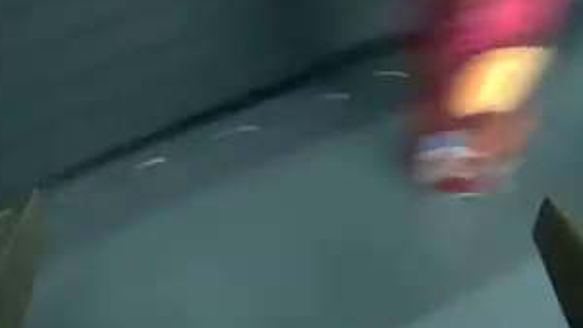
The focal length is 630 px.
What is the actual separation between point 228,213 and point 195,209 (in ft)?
0.080

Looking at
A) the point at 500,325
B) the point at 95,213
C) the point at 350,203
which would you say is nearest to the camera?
the point at 500,325

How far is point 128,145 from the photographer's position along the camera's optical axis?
0.403m

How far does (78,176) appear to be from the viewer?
0.391 meters

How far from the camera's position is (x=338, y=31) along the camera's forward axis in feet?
1.498

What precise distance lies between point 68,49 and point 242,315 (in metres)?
0.182

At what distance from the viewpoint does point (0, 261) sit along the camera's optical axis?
101mm

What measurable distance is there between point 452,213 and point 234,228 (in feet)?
0.489

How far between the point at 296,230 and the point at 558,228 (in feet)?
1.047

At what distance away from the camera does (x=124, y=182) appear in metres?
0.410

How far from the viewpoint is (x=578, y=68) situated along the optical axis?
1.925ft

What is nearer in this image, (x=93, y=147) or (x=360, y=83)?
(x=93, y=147)

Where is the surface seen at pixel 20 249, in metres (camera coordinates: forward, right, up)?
(0.110, -0.048, -0.015)

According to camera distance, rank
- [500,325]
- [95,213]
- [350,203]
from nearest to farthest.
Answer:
1. [500,325]
2. [95,213]
3. [350,203]

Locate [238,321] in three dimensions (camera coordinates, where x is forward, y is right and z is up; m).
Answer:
(0.378, -0.032, -0.096)

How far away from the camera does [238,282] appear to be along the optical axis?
40.3 cm

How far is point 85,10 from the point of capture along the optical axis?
1.151 ft

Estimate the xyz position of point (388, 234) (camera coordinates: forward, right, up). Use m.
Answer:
(0.430, 0.065, -0.049)

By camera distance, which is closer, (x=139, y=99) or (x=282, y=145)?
(x=139, y=99)

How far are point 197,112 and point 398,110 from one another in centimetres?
17.0

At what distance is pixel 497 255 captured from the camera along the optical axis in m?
0.410

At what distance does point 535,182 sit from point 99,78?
0.303m

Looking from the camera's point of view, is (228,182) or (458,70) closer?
(458,70)
